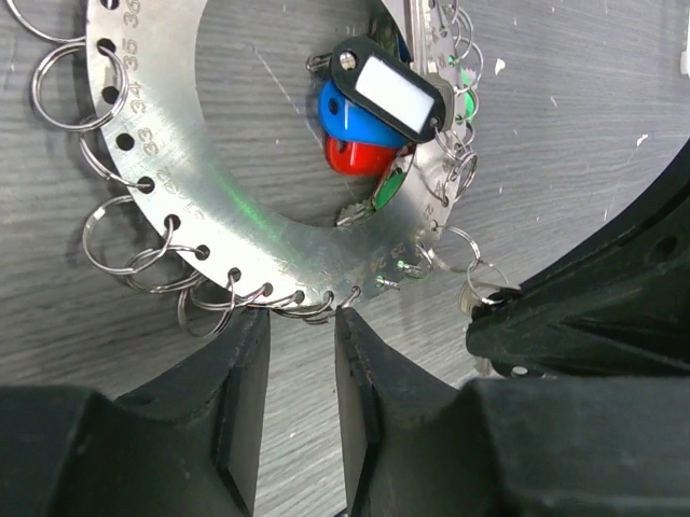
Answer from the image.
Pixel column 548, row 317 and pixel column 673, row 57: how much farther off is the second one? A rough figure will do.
~27 cm.

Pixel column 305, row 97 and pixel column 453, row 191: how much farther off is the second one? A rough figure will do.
~3 cm.

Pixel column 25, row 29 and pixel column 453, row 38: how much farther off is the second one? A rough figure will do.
~9 cm.

